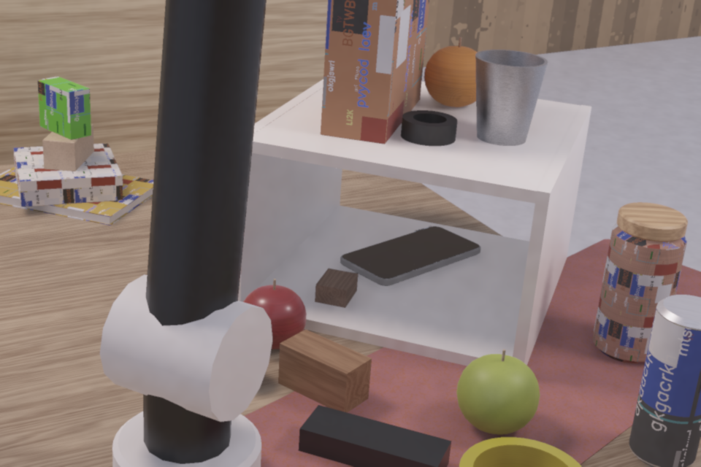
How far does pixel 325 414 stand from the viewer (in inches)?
32.54

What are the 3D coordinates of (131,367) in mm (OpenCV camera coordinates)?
(-148, 91, 704)

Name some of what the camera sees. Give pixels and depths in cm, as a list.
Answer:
- phone [410, 255]: 112.3 cm
- box [64, 107]: 120.5 cm

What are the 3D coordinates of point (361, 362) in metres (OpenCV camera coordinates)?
(0.009, 0.108, 0.868)

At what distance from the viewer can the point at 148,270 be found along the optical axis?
2.312 feet

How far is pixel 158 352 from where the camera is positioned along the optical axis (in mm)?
692

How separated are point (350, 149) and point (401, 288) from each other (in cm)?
19.2

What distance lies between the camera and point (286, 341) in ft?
2.926

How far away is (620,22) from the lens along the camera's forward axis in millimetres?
5244

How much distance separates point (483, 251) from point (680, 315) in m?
0.403

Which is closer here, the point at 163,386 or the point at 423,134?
the point at 163,386

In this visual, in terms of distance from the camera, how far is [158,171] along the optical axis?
26.67 inches

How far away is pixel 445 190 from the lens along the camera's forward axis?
319.7 centimetres

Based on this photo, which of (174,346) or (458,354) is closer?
(174,346)

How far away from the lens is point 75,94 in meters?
1.199

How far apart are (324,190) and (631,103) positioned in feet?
10.935

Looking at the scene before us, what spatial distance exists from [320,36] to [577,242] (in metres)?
1.578

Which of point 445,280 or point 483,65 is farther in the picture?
point 445,280
